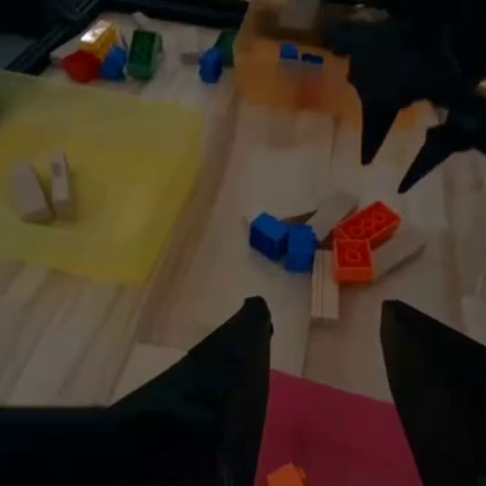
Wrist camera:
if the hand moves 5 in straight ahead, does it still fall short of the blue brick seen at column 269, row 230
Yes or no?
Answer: yes
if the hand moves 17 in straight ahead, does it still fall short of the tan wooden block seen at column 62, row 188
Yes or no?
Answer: no
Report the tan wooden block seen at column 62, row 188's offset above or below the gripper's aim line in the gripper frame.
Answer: down by 1.3 in
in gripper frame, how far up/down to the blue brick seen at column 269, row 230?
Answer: down by 2.6 in
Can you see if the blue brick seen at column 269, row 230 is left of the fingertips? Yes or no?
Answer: yes
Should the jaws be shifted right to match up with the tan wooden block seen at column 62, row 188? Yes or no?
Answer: no
